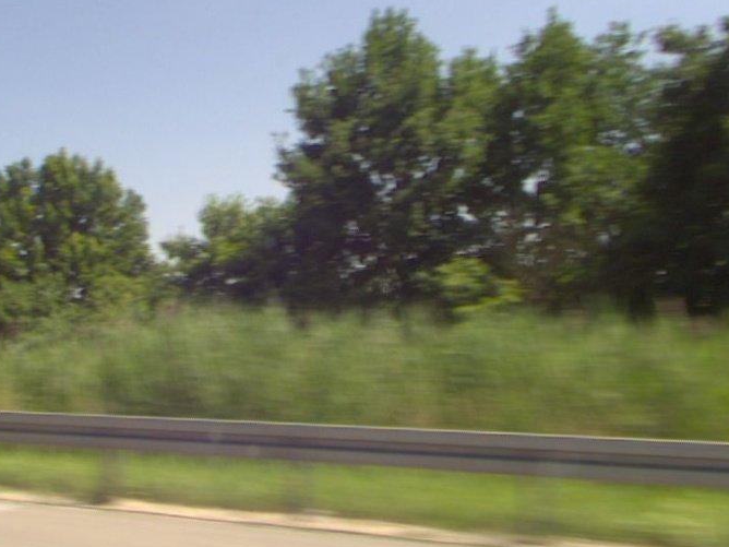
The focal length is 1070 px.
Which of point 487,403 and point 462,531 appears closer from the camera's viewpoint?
point 462,531

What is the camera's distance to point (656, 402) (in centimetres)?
1217

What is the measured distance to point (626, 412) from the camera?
1197 centimetres

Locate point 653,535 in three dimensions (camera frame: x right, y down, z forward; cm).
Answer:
(218, 196, 867)

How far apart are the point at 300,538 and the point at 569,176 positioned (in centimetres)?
2663

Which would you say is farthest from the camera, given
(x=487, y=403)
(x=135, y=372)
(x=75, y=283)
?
(x=75, y=283)

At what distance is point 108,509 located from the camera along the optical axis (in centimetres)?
965

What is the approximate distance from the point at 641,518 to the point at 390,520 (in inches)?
78.8

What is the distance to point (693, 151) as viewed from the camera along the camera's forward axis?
102ft

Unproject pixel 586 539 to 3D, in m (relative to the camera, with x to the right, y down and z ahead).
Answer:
(1.68, 1.99, 8.62)

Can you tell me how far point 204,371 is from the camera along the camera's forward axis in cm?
1329

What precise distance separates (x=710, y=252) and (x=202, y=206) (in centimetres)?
1745

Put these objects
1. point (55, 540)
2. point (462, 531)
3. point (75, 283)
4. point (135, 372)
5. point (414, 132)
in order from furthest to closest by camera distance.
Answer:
1. point (75, 283)
2. point (414, 132)
3. point (135, 372)
4. point (462, 531)
5. point (55, 540)

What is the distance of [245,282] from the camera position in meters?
34.2

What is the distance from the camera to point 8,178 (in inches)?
1669

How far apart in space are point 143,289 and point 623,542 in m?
32.1

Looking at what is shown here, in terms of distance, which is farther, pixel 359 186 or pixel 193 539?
pixel 359 186

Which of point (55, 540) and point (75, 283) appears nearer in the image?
point (55, 540)

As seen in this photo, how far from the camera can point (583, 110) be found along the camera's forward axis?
3643 centimetres

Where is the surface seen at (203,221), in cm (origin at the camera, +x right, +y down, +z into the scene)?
(-605, -189, 3968)

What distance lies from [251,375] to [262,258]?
25.8 m

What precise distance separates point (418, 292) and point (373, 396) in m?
23.8

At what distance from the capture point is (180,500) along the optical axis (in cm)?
1027
